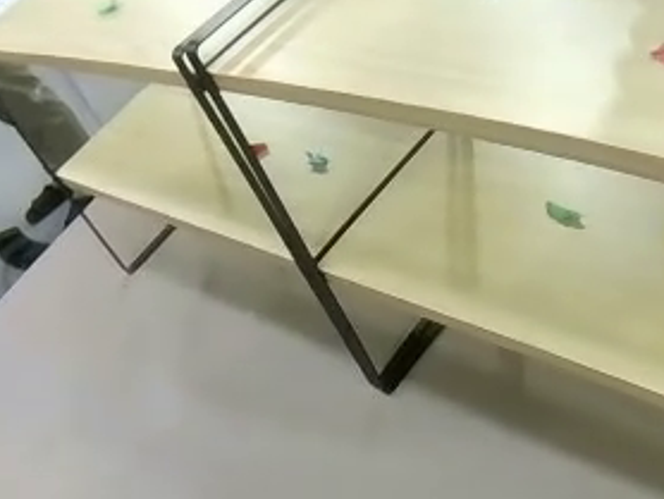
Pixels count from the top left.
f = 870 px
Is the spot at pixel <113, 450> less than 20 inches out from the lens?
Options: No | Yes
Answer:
No
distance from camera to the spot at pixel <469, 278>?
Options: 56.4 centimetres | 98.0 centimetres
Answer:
56.4 centimetres
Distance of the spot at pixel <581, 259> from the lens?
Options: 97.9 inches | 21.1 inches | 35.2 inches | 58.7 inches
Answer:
21.1 inches
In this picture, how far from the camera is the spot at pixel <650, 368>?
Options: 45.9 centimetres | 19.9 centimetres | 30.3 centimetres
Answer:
45.9 centimetres
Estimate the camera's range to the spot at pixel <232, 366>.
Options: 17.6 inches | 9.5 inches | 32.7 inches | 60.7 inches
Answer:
32.7 inches
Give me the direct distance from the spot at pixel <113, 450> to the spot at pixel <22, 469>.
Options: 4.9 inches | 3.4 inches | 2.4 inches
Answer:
4.9 inches
